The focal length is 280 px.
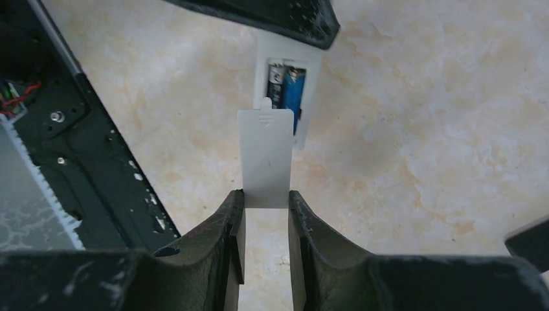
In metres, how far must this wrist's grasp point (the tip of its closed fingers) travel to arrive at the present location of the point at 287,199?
0.011

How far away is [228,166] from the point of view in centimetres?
31.9

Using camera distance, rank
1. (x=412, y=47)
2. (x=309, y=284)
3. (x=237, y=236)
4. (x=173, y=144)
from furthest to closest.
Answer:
(x=173, y=144), (x=412, y=47), (x=237, y=236), (x=309, y=284)

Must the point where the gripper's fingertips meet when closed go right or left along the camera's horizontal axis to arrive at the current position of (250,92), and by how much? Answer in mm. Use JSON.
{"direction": "left", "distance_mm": 23}

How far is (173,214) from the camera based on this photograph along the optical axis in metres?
0.333

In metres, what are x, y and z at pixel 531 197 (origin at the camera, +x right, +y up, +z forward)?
(0.255, -0.040, 0.274)

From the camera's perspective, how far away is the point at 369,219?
299 mm

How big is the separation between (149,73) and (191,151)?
0.104 meters

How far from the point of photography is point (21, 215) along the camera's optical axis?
35.9 centimetres

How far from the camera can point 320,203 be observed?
306mm

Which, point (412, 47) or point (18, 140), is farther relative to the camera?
point (18, 140)

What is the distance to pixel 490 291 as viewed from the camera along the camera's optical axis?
0.101 feet

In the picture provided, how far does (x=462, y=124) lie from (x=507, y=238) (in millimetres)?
124

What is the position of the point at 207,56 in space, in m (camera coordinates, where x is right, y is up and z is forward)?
(-0.075, 0.113, 0.313)

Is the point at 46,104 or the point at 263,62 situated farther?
the point at 46,104

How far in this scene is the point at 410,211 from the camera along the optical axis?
29.2cm

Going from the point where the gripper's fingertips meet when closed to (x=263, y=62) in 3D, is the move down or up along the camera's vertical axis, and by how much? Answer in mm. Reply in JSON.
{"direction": "up", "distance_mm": 70}

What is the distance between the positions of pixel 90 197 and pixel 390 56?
1.249ft

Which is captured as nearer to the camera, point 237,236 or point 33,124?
point 237,236

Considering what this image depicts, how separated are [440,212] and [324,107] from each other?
6.39 inches

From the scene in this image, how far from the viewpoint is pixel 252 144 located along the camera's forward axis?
0.129m

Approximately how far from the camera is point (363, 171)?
0.974 feet

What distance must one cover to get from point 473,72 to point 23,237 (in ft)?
1.846

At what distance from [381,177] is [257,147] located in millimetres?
205

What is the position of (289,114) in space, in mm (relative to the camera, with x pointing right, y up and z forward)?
(6, 18, 121)

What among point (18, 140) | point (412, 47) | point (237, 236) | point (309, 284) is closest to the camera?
point (309, 284)

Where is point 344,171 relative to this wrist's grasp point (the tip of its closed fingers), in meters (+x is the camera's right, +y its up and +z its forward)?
(0.078, 0.005, 0.151)
